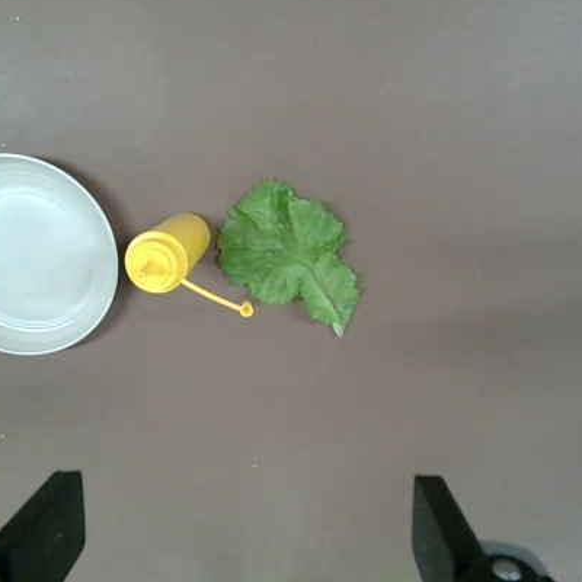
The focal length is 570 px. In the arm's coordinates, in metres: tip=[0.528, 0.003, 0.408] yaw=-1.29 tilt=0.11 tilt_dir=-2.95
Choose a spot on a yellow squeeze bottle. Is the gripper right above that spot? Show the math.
Yellow squeeze bottle: pixel (165, 252)
Spot straight below the gripper: (278, 254)
Gap right in the image ≈ -0.080 m
Gap up in the image ≈ 0.026 m
Image right, in the arm's axes = (cos(yaw), sin(yaw)) = (cos(-1.29), sin(-1.29)) = (0.277, -0.961)
Image up, in the arm's axes = (-sin(yaw), cos(yaw)) = (0.961, 0.277)
Move = gap right × image right + gap up × image up = -0.080 × (0.277, -0.961) + 0.026 × (0.961, 0.277) = (0.003, 0.084) m
Target = tip + move = (0.528, 0.003) + (0.003, 0.084) = (0.531, 0.087) m
Length of the move = √(0.003² + 0.084²) = 0.084 m
Lined up (within 0.02 m)? 0.084 ≥ 0.02, so no
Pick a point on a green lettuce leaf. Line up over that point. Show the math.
Green lettuce leaf: pixel (278, 240)
Spot straight below the gripper: (278, 254)
Gap right in the image ≈ 0.000 m
Gap up in the image ≈ 0.014 m
Image right, in the arm's axes = (cos(yaw), sin(yaw)) = (cos(-1.29), sin(-1.29)) = (0.277, -0.961)
Image up, in the arm's axes = (-sin(yaw), cos(yaw)) = (0.961, 0.277)
Move = gap right × image right + gap up × image up = 0.000 × (0.277, -0.961) + 0.014 × (0.961, 0.277) = (0.013, 0.004) m
Target = tip + move = (0.528, 0.003) + (0.013, 0.004) = (0.541, 0.007) m
Length of the move = √(0.013² + 0.004²) = 0.014 m
Lined up to begin with (within 0.02 m)? 0.014 < 0.02, so yes
